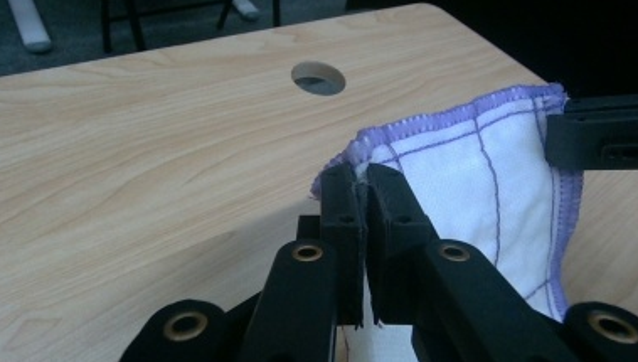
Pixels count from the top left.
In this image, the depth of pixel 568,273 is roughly 0.24 m.
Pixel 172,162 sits 0.24 m from the camera.
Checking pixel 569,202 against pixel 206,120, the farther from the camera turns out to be pixel 206,120.
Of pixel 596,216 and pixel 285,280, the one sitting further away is pixel 596,216.
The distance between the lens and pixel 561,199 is 0.16 m.
